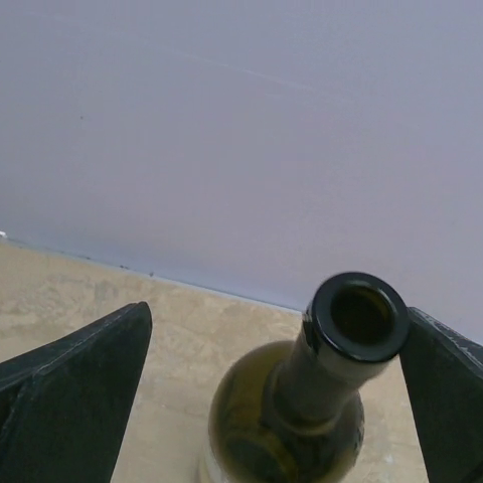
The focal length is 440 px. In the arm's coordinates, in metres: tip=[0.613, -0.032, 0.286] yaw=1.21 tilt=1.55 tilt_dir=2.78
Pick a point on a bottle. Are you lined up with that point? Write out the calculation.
Bottle: at (287, 407)
Going straight down, the gripper lands at: (250, 380)
Offset right in the picture ~ 0.013 m
Offset up in the picture ~ -0.018 m
Picture right, in the arm's axes = (cos(yaw), sin(yaw)) = (cos(1.21), sin(1.21)) = (0.353, 0.936)
Picture up, in the arm's axes = (-sin(yaw), cos(yaw)) = (-0.936, 0.353)
Move = offset right * picture right + offset up * picture up = 0.013 * (0.353, 0.936) + (-0.018) * (-0.936, 0.353) = (0.021, 0.006) m
New position = tip + move = (0.613, -0.032) + (0.021, 0.006) = (0.634, -0.026) m
Length of the move = sqrt(0.021**2 + 0.006**2) = 0.022 m
Lined up (within 0.02 m)? 0.022 >= 0.02, so no
